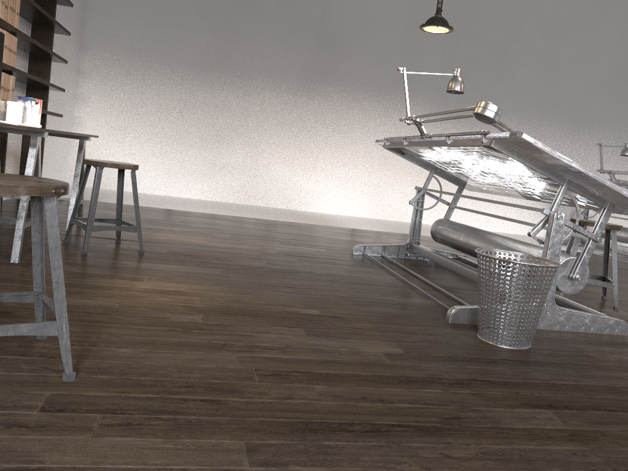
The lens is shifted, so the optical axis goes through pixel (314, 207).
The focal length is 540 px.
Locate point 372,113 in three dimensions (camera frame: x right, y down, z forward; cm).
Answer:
(82, -130, 756)

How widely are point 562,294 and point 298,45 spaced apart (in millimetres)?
5008

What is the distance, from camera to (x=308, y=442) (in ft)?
4.26

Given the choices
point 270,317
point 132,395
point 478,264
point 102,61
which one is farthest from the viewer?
point 102,61

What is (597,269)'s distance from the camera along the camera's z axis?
205 inches

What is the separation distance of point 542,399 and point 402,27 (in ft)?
21.6

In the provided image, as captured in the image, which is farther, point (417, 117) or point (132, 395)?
point (417, 117)

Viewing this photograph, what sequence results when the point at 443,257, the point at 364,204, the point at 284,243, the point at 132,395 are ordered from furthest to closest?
the point at 364,204
the point at 284,243
the point at 443,257
the point at 132,395

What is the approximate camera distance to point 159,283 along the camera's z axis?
259 cm

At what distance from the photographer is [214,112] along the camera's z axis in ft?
23.5

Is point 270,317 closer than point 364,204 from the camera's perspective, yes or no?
Yes

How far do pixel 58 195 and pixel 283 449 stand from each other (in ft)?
2.84

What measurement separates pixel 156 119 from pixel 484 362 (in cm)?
591

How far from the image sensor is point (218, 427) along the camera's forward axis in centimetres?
132

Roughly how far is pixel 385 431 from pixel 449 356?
0.75 meters

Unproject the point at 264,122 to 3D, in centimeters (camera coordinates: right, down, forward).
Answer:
(-66, -113, 729)

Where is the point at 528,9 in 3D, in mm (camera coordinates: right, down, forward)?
(3107, -2857, 7851)

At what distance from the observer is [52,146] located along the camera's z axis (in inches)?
238

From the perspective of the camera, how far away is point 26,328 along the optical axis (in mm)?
1399

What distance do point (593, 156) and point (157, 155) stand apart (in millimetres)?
6429

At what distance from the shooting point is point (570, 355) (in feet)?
7.48

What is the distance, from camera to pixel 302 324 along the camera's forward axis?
224 cm

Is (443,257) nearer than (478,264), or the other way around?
(478,264)
